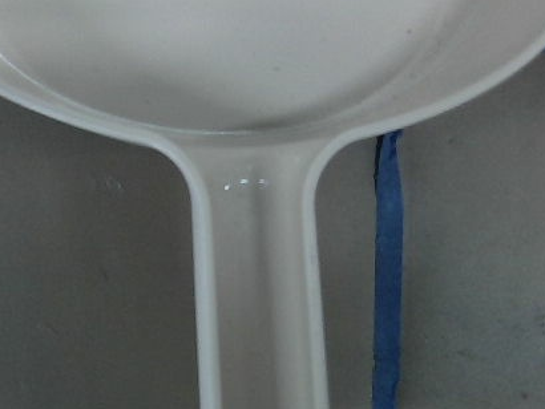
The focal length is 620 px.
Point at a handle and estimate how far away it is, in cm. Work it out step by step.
Location: (258, 302)
Opposite edges: (200, 372), (324, 367)
Span in pixels = √((324 − 200)² + (372 − 367)²) = 124 px
Physical span ≈ 3.0 cm
Depth = focal length × physical span / span in pixels = 620 × 3.0 / 124 = 15.0 cm
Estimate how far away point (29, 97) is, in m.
0.161
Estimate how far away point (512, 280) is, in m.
0.230
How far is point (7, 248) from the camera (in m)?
0.219
